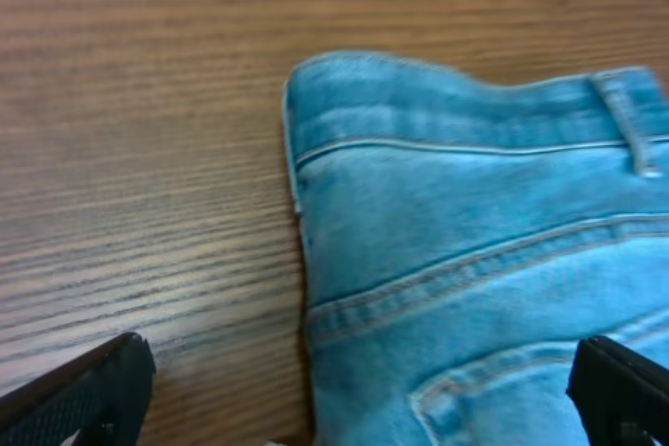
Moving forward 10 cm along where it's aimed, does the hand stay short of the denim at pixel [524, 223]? nope
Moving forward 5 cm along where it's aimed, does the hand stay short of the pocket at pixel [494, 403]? nope
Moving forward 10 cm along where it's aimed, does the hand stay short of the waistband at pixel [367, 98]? nope
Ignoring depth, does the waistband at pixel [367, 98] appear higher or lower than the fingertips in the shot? higher
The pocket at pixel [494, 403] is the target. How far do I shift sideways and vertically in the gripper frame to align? right by 41 mm, down by 46 mm
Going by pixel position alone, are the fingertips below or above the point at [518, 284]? below
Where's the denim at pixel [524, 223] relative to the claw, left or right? right
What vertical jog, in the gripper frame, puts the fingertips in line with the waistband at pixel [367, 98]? up by 37 mm
